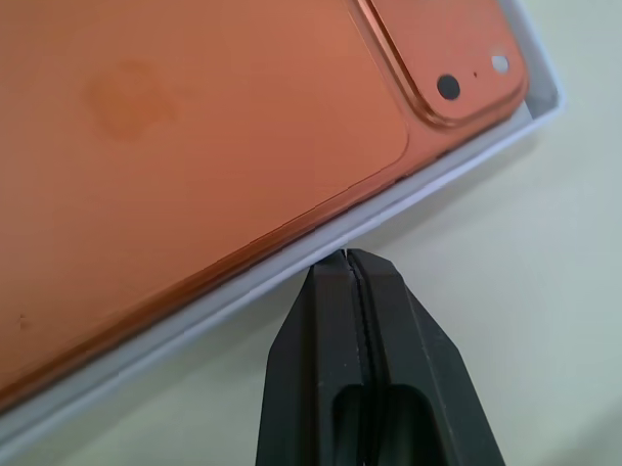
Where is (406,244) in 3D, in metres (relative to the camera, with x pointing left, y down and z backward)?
(-0.029, 0.004, -0.121)

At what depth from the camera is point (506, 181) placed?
5.36 inches

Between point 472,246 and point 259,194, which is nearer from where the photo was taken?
point 259,194

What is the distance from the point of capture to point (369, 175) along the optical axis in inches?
3.57

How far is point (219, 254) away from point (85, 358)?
0.106ft

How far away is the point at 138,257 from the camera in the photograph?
77 mm

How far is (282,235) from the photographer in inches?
3.35

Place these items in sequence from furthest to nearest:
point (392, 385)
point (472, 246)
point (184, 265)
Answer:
point (472, 246) → point (184, 265) → point (392, 385)

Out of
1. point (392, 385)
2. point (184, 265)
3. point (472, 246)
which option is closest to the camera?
point (392, 385)

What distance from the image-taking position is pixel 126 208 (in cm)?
7.8

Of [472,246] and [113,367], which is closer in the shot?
[113,367]

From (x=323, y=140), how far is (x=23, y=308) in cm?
6.7

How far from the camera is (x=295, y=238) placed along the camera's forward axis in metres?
0.088

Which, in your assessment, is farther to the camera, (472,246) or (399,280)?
(472,246)

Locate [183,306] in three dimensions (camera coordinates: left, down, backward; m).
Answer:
(0.026, 0.015, -0.082)

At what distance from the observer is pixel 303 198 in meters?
0.086

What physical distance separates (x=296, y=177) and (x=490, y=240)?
0.078 metres

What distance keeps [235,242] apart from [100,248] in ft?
0.083

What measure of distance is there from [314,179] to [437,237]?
0.056 metres

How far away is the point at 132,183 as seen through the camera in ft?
0.259

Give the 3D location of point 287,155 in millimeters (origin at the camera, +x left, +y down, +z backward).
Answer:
(5, -16, -86)

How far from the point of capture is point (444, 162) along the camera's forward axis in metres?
0.101

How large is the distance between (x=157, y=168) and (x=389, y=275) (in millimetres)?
50
